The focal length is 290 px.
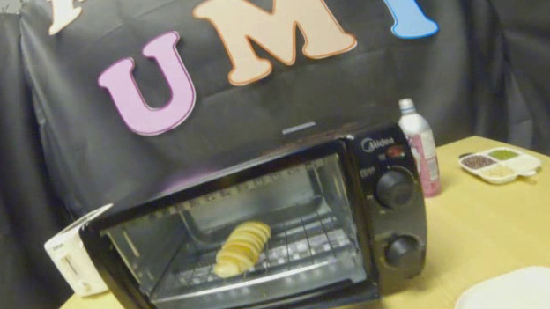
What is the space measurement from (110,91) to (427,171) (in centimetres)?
89.2

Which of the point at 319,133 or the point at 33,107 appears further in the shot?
the point at 33,107

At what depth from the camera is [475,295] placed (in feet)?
0.701

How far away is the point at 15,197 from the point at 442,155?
1.288 meters

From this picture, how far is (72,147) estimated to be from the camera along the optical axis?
0.844 m

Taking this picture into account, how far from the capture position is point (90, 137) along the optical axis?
2.739ft

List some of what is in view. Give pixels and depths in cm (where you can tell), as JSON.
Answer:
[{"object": "white boxy appliance", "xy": [77, 255], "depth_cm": 46.4}, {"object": "pale wooden table", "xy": [525, 234]}, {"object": "small white divided dish", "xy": [500, 165]}, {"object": "bottle", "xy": [419, 145], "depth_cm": 47.2}, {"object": "black toaster oven", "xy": [260, 231]}]

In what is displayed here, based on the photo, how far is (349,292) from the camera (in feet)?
0.895

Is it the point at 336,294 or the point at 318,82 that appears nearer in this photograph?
the point at 336,294

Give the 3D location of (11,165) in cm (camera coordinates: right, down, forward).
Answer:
(-87.7, -2.3, 67.1)

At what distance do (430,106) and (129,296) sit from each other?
33.22 inches

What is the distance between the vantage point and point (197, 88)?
30.30 inches

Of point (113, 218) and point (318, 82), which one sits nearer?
point (113, 218)

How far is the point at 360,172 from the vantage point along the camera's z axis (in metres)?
0.241

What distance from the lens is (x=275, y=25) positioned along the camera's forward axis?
705 millimetres

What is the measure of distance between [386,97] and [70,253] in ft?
2.881

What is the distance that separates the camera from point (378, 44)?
0.699 metres

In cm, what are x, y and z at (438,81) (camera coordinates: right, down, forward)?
(46.1, -26.3, 70.7)
